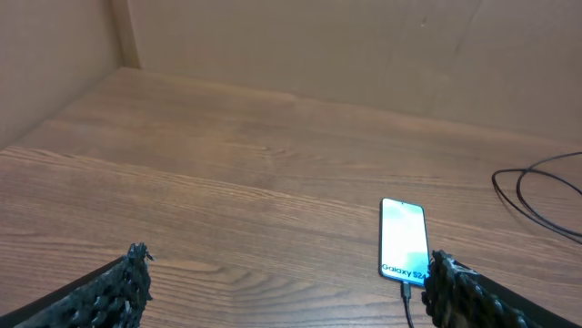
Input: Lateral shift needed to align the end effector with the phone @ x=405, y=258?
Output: 0.17 m right.
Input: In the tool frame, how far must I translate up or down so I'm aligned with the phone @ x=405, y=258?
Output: 0.26 m down.
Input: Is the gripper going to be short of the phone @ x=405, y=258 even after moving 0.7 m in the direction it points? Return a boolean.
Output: False
